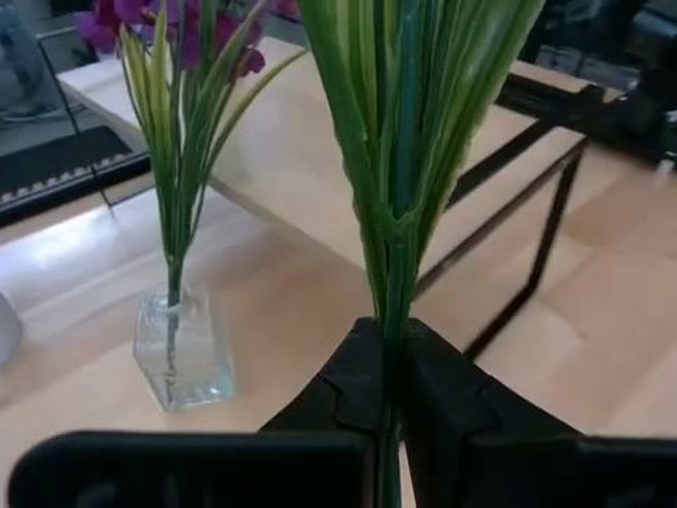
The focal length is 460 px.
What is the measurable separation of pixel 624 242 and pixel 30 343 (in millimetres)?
553

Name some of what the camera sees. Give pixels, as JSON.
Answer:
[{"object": "small clear glass vase", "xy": [181, 350]}]

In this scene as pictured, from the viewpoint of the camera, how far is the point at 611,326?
377mm

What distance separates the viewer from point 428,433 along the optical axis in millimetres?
70

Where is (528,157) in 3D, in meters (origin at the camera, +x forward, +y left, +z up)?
(0.289, -0.119, 0.061)

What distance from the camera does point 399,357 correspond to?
8.7cm

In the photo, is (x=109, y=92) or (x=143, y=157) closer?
(x=109, y=92)

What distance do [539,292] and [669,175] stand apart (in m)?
0.283

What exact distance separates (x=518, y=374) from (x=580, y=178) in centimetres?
30.6

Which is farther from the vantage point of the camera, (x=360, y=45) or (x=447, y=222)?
(x=447, y=222)

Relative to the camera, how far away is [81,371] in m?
0.350

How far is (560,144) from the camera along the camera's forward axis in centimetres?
30.1

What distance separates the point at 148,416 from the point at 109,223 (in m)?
0.252

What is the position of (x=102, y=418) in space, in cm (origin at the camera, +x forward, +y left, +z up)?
(32.1, 17.0, -11.8)

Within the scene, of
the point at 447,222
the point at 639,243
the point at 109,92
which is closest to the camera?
the point at 447,222

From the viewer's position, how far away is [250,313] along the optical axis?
393 millimetres

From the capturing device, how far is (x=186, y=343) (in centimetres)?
27.4

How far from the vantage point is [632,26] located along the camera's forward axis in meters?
0.521
